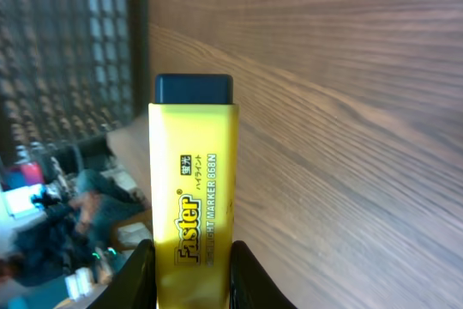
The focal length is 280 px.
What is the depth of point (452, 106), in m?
0.175
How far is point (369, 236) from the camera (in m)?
0.240
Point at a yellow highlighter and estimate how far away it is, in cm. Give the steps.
Position in the image: (193, 112)
Opposite edges: (152, 191), (233, 191)
Apparent size = 233 - 152 = 81 px
True size: about 2.3 cm
Distance = focal length * true size / apparent size = 280 * 2.3 / 81 = 8.0 cm
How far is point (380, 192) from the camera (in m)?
0.223
